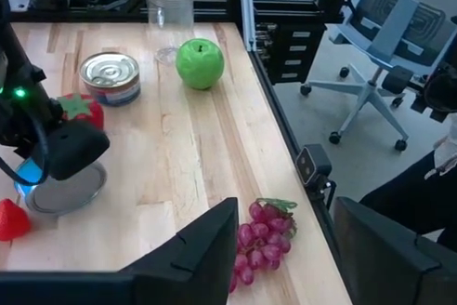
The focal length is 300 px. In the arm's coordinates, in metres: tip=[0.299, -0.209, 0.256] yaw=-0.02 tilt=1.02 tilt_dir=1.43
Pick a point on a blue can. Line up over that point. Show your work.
Blue can: at (58, 197)
Going straight down, the gripper lands: below the image
Gap right in the image ~ -0.213 m
Gap up in the image ~ 0.130 m
Image right, in the arm's axes = (cos(yaw), sin(yaw)) = (cos(-0.02), sin(-0.02)) = (1.000, -0.020)
Image up, in the arm's axes = (-sin(yaw), cos(yaw)) = (0.020, 1.000)
Move = gap right * image right + gap up * image up = -0.213 * (1.000, -0.020) + 0.130 * (0.020, 1.000) = (-0.210, 0.134) m
New position = tip + move = (0.299, -0.209) + (-0.210, 0.134) = (0.089, -0.075) m
Distance to move = sqrt((-0.210)**2 + 0.134**2) = 0.249 m
Already lined up (within 0.02 m)? 0.249 >= 0.02, so no
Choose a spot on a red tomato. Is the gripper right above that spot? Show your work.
Red tomato: at (80, 105)
Going straight down, the gripper lands: below the image
Gap right in the image ~ -0.213 m
Gap up in the image ~ 0.241 m
Image right, in the arm's axes = (cos(yaw), sin(yaw)) = (cos(-0.02), sin(-0.02)) = (1.000, -0.020)
Image up, in the arm's axes = (-sin(yaw), cos(yaw)) = (0.020, 1.000)
Move = gap right * image right + gap up * image up = -0.213 * (1.000, -0.020) + 0.241 * (0.020, 1.000) = (-0.208, 0.245) m
New position = tip + move = (0.299, -0.209) + (-0.208, 0.245) = (0.091, 0.036) m
Distance to move = sqrt((-0.208)**2 + 0.245**2) = 0.321 m
Lined up (within 0.02 m)? 0.321 >= 0.02, so no
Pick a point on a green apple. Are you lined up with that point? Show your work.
Green apple: at (200, 59)
Going straight down, the gripper lands: below the image
Gap right in the image ~ -0.072 m
Gap up in the image ~ 0.365 m
Image right, in the arm's axes = (cos(yaw), sin(yaw)) = (cos(-0.02), sin(-0.02)) = (1.000, -0.020)
Image up, in the arm's axes = (-sin(yaw), cos(yaw)) = (0.020, 1.000)
Move = gap right * image right + gap up * image up = -0.072 * (1.000, -0.020) + 0.365 * (0.020, 1.000) = (-0.065, 0.366) m
New position = tip + move = (0.299, -0.209) + (-0.065, 0.366) = (0.234, 0.157) m
Distance to move = sqrt((-0.065)**2 + 0.366**2) = 0.372 m
Lined up (within 0.02 m)? 0.372 >= 0.02, so no
